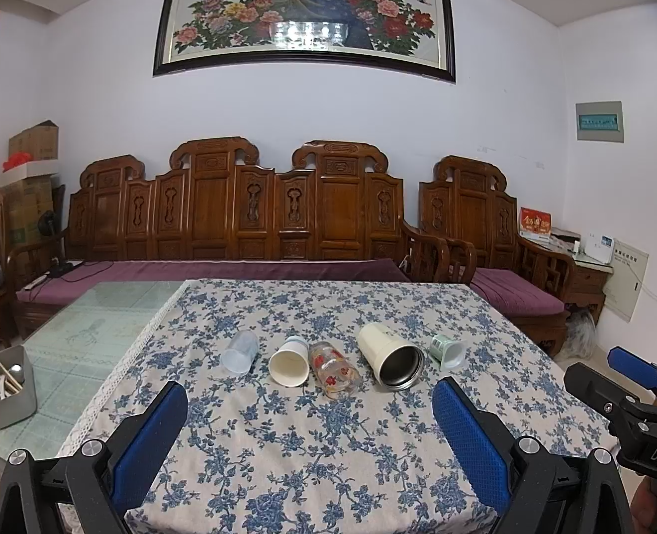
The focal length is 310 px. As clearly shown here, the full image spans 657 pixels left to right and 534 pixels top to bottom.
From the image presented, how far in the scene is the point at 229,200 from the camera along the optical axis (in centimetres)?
156.9

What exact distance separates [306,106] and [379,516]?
1.74 metres

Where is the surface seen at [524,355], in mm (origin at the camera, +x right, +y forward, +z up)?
(480, 607, -199)

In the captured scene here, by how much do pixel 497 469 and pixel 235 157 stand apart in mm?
1729

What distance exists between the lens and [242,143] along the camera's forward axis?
5.009ft

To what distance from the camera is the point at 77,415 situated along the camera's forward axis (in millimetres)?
338

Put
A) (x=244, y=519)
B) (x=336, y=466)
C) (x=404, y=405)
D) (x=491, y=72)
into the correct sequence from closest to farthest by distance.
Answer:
(x=244, y=519) → (x=336, y=466) → (x=404, y=405) → (x=491, y=72)

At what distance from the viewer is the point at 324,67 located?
1472mm

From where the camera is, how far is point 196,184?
154.4cm

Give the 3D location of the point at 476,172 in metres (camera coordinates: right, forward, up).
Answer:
(0.900, 1.645, 0.588)

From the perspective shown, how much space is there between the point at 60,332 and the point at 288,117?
1476 mm

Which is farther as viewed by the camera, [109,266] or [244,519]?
[109,266]

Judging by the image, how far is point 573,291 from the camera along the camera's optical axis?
1.22 metres

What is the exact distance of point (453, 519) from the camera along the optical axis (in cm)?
25.4

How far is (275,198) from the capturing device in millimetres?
1593

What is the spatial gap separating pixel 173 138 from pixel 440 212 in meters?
1.60

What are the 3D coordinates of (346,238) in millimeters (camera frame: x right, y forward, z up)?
(96, 1632, 152)

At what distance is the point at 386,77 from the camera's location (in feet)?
4.95

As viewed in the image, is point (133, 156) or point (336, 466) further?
point (133, 156)

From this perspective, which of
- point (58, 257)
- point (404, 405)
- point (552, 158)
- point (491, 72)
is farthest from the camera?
point (552, 158)

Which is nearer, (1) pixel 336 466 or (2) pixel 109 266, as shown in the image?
(1) pixel 336 466

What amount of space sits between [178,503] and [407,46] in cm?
209.8

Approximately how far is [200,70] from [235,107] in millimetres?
352
